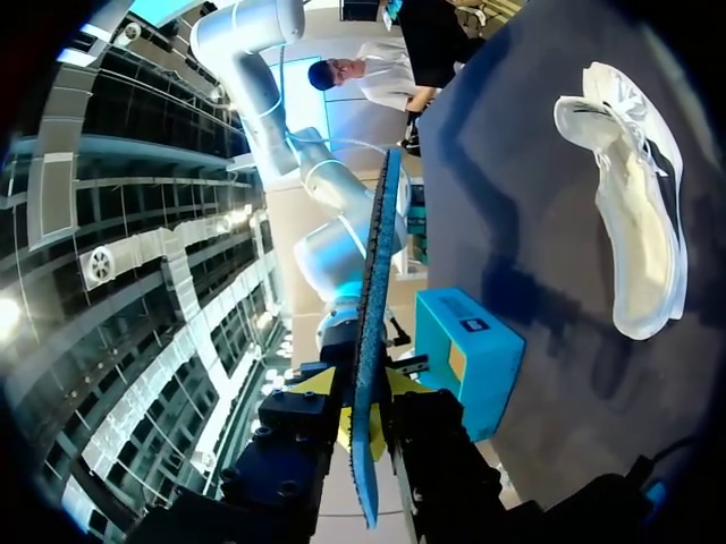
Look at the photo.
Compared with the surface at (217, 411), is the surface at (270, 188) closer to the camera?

Yes.

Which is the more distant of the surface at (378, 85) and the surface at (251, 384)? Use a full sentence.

As for the surface at (378, 85) and the surface at (251, 384), the farther away is the surface at (251, 384).

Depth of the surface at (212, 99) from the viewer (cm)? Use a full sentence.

The camera's distance to the surface at (212, 99) comes out to 383 cm.

